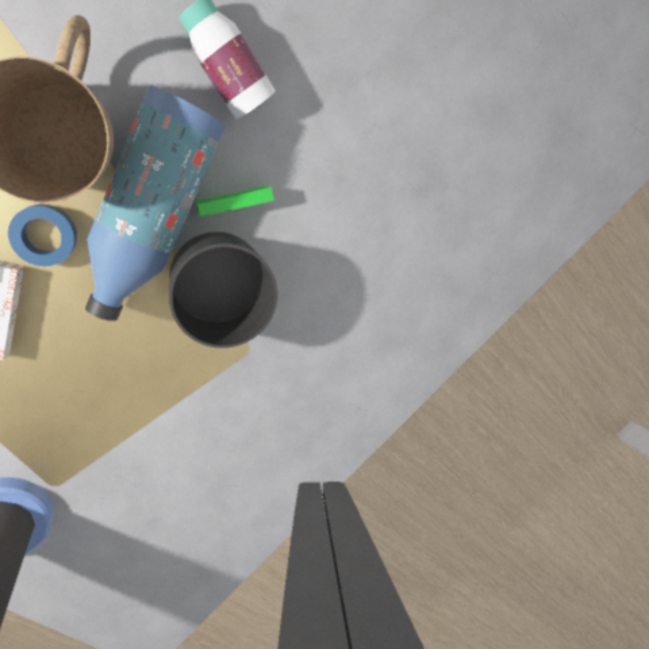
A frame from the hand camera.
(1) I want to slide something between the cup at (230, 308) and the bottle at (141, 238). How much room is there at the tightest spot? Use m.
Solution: 0.007 m
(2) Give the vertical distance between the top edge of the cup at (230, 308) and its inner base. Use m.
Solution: 0.061 m
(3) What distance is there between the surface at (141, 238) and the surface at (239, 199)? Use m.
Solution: 0.100 m
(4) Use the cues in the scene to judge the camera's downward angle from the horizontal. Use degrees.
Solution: 64 degrees
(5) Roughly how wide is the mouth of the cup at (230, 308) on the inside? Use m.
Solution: 0.090 m
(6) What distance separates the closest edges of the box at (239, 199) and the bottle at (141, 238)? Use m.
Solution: 0.006 m
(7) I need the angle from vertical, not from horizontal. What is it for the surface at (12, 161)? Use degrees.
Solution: 5 degrees
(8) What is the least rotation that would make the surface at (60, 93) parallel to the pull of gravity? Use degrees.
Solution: 89 degrees
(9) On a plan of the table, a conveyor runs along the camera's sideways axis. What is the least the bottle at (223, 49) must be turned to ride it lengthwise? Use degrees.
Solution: 57 degrees
